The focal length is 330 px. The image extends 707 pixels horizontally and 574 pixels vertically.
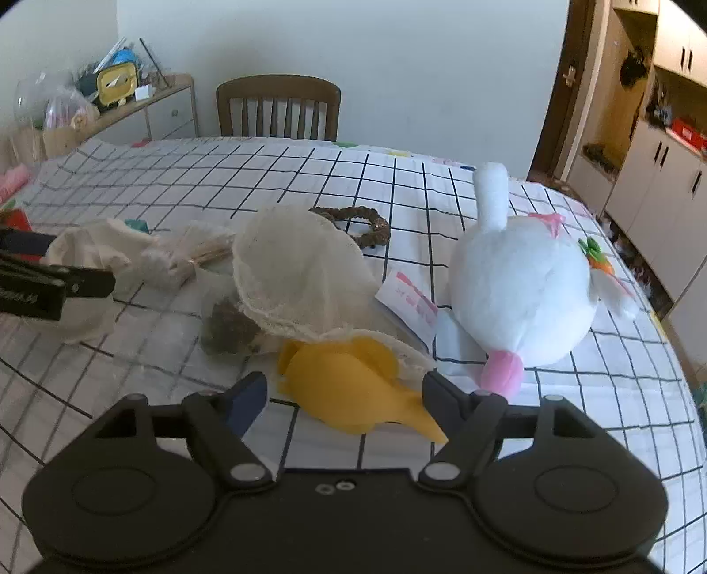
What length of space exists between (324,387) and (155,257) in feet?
0.539

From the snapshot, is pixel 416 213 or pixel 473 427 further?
pixel 416 213

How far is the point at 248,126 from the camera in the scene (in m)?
1.007

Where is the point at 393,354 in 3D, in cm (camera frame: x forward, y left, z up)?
(15.8, -2.2, -2.6)

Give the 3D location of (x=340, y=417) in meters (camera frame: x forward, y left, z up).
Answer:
(0.154, 0.003, -0.057)

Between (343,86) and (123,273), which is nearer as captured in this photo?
(123,273)

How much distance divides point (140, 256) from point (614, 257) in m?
0.514

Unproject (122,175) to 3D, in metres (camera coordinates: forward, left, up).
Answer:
(0.376, 0.332, 0.185)

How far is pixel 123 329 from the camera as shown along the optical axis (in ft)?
0.650

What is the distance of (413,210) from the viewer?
330 millimetres

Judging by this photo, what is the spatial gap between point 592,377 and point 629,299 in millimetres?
97

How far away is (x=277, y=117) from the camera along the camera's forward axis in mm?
972

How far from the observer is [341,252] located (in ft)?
0.633

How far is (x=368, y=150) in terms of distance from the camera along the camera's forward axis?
437 mm

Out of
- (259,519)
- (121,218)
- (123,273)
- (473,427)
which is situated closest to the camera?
(259,519)

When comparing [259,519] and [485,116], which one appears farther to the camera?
[485,116]

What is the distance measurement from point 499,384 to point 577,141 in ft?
9.787

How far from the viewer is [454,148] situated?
1.049 metres

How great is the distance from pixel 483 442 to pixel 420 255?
225 mm

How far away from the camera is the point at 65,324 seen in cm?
17.1

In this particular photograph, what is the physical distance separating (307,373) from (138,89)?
1080mm

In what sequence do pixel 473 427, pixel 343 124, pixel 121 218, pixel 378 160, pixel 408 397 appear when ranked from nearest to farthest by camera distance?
pixel 473 427 < pixel 408 397 < pixel 121 218 < pixel 378 160 < pixel 343 124

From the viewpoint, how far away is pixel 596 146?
193.1 cm
